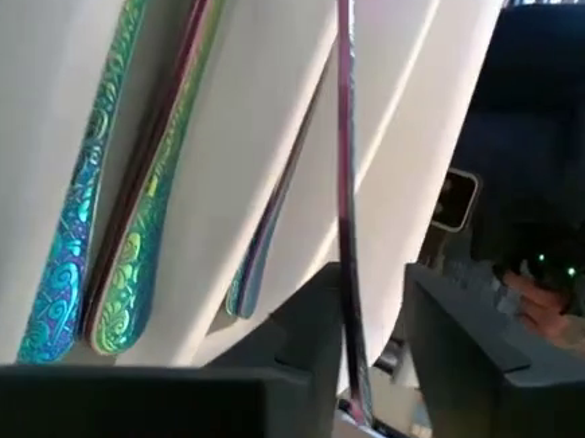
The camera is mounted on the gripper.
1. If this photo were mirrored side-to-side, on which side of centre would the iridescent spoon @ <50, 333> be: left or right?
Right
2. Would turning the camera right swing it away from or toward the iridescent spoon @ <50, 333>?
Away from
